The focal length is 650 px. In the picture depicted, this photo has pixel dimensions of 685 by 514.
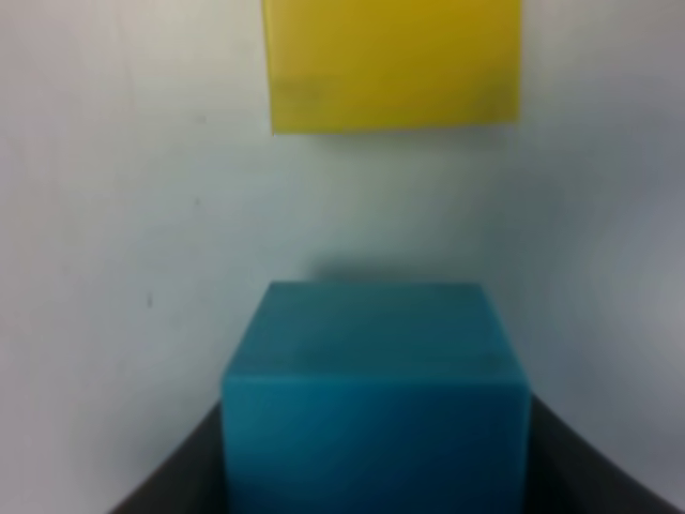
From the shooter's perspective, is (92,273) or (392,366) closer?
(392,366)

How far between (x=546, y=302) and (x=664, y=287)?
0.03 metres

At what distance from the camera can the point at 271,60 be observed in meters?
0.10

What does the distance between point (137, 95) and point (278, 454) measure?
83 millimetres

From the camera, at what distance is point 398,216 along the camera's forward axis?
14.6cm

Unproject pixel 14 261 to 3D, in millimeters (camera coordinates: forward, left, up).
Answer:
(143, 72, -1)

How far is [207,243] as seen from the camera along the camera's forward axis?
0.14 metres

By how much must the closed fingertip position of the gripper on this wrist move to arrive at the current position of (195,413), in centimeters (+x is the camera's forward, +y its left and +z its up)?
(3.5, 3.8, -0.7)

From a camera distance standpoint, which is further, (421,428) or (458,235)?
(458,235)

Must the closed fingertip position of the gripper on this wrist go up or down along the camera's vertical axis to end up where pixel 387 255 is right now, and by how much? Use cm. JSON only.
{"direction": "up", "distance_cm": 3.0}

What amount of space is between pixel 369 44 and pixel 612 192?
75mm

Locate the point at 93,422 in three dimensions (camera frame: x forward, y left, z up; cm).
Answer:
(15.4, 5.9, -3.8)

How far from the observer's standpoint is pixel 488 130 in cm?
14.2

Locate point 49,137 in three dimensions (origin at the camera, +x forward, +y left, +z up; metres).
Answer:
(0.137, 0.062, 0.025)

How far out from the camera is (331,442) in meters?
0.09

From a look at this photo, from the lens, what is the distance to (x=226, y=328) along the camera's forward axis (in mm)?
150

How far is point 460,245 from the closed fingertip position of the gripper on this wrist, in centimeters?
4.9

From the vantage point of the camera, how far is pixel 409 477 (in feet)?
0.30

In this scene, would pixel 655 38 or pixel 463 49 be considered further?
pixel 655 38

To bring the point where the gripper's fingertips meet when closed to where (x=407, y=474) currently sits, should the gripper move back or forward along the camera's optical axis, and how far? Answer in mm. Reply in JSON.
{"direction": "back", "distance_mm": 28}

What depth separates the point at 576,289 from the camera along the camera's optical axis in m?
0.15

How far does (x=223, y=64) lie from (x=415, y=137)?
43mm

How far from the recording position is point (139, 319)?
148 millimetres

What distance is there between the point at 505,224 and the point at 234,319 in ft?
0.21

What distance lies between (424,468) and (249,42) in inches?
3.56
